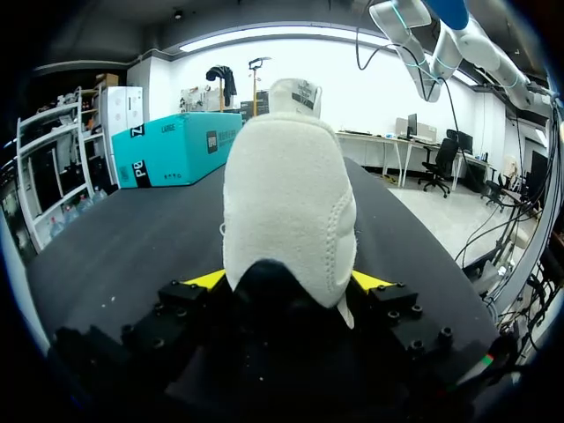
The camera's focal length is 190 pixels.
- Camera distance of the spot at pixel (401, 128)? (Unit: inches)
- 105 inches
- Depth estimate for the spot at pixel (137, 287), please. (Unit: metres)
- 0.12 metres
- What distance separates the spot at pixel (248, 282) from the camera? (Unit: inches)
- 3 inches
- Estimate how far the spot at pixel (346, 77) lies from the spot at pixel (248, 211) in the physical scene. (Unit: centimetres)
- 339 centimetres
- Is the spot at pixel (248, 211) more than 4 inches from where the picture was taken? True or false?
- false
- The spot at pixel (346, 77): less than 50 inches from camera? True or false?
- false
